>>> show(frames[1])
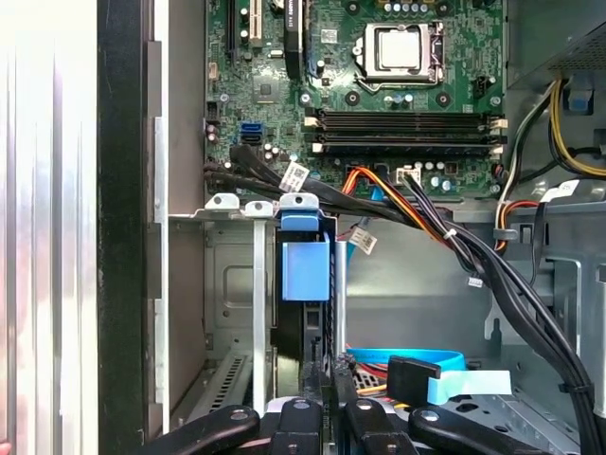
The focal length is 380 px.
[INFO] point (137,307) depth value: 151 mm
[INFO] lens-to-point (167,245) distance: 159 mm
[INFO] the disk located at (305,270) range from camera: 169 mm
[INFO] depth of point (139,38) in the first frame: 150 mm
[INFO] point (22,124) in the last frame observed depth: 322 mm
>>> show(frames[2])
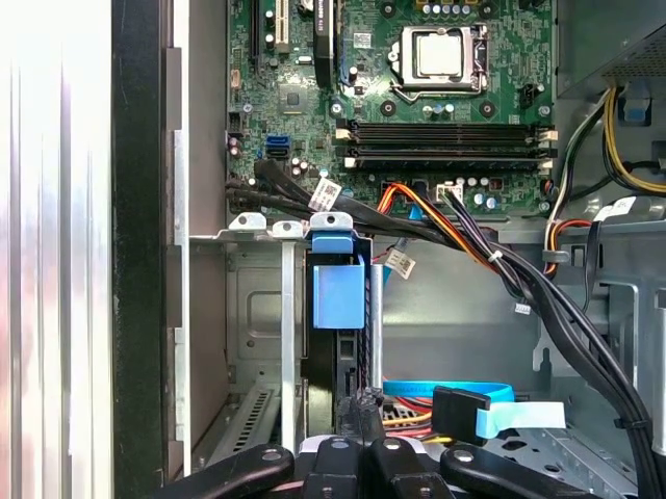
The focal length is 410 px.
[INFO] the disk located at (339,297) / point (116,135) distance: 106 mm
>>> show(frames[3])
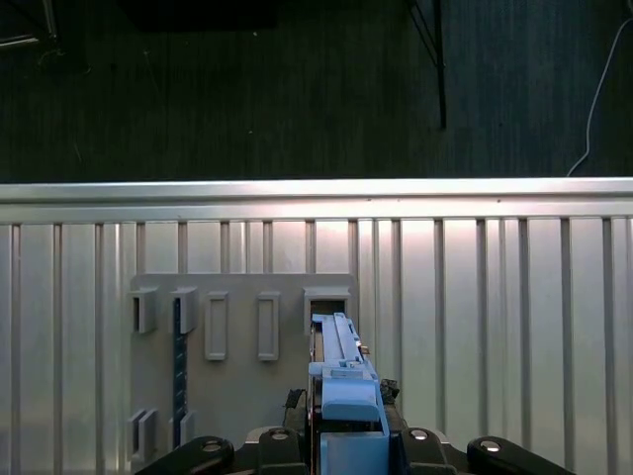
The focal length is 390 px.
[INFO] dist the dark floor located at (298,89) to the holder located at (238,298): 978 mm
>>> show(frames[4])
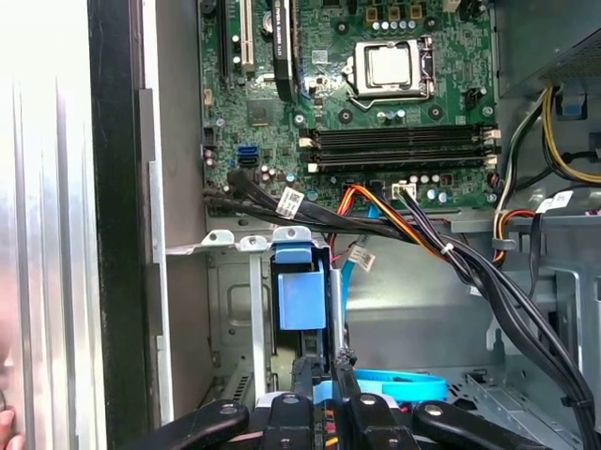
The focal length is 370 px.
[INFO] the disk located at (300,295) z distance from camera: 172 mm
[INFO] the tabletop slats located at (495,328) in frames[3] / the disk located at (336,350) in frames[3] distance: 239 mm
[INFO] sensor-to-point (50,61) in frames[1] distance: 322 mm
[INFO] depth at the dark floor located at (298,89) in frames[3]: 1184 mm
